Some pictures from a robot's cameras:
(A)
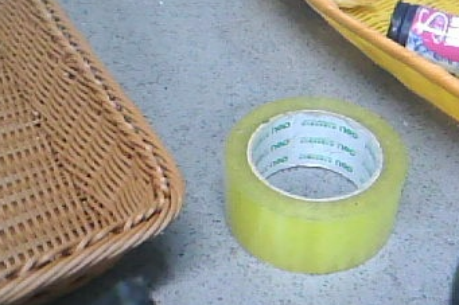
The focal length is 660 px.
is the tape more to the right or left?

Right.

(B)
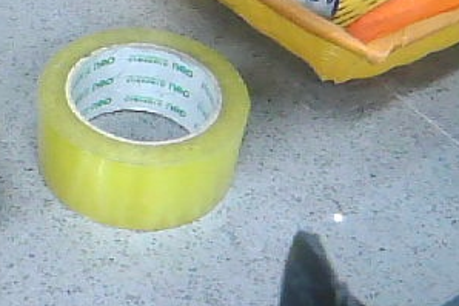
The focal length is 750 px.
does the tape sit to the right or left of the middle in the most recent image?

Left.

